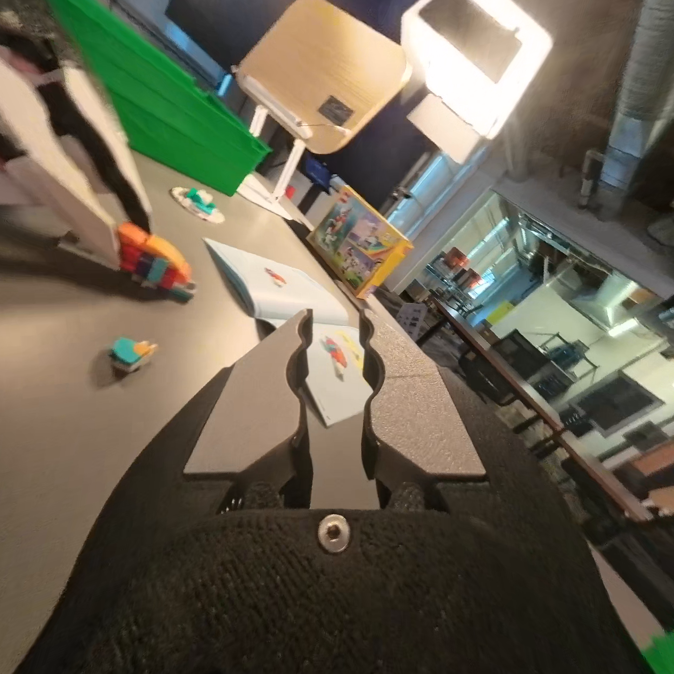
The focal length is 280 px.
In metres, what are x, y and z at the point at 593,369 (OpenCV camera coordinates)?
(4.425, 0.554, 4.879)

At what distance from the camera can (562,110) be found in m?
3.40

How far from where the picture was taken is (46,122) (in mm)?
145

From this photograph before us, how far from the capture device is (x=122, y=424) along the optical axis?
0.427ft

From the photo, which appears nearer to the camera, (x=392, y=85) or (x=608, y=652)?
(x=608, y=652)

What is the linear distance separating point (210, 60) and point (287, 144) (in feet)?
4.72

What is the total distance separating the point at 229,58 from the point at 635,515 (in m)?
2.98

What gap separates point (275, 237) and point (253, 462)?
0.49 m

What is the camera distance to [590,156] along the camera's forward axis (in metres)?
3.34

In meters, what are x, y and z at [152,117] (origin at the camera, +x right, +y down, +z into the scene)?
(-0.226, -0.269, 0.347)

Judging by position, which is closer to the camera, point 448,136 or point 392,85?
point 392,85

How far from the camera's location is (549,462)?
4132 millimetres

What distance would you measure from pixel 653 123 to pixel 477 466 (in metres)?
3.68

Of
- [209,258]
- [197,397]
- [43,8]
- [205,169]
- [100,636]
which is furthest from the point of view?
[205,169]

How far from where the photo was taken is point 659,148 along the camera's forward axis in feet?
9.21

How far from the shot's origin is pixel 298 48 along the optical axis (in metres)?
0.58

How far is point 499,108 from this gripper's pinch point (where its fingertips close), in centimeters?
56.8

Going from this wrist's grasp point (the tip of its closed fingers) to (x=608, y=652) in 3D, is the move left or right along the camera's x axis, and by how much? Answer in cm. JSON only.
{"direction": "right", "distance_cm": 3.9}

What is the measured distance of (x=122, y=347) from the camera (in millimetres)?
147

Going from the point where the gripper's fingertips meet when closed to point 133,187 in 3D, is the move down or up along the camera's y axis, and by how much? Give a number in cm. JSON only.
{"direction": "up", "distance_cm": 8.7}

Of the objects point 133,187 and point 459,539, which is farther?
point 133,187

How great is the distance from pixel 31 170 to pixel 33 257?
49 millimetres

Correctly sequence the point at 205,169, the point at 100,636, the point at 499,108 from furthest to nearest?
the point at 499,108
the point at 205,169
the point at 100,636

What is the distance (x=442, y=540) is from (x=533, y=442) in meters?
5.57

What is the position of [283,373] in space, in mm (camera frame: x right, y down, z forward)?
(-17, 12, 92)

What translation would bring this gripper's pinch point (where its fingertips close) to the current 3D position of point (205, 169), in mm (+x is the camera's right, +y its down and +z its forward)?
(-201, -243, 279)

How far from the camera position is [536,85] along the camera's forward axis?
3.17 meters
